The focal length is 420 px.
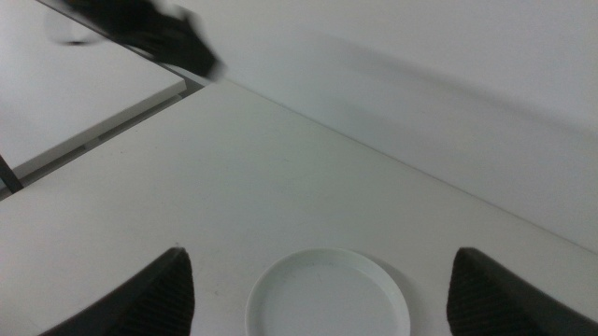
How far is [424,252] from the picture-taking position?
22.28 inches

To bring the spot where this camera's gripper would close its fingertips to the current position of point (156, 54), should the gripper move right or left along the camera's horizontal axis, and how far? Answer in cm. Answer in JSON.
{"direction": "left", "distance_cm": 12.8}

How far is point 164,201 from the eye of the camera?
0.64 metres

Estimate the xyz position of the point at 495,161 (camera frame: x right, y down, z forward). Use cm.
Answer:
(26.8, -0.8, 57.9)

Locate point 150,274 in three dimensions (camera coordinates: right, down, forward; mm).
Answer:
(-34, 25, 97)

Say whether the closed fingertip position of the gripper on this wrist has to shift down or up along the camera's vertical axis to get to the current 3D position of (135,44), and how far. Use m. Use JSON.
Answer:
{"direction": "up", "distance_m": 0.137}

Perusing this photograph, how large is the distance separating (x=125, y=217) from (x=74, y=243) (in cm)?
7.3

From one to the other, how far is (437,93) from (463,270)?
19.93 inches

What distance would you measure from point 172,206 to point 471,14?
0.47 m

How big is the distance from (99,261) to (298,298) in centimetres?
27.1

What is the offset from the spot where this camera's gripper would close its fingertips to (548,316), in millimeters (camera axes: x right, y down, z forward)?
(41, -3, -38)

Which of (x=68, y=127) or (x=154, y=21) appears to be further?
(x=68, y=127)

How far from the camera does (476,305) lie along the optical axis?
0.10 meters

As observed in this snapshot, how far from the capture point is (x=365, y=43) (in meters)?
0.61

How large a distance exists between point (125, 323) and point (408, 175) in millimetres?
623

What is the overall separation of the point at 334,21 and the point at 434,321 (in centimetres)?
42.7

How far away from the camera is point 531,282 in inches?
21.01

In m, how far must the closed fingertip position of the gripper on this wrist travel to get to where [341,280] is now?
0.43

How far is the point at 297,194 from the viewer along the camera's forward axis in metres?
0.64

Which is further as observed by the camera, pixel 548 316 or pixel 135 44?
pixel 135 44

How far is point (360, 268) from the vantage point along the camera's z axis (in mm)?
541

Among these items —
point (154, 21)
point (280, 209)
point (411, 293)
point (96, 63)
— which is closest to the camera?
point (154, 21)

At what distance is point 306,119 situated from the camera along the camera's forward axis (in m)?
0.78

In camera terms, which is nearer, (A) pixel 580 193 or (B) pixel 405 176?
(A) pixel 580 193

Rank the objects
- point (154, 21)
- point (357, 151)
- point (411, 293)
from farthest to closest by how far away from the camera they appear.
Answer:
point (357, 151)
point (411, 293)
point (154, 21)

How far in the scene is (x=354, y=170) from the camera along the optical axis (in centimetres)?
67.7

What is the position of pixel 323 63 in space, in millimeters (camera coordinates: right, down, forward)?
(40, -167, 684)
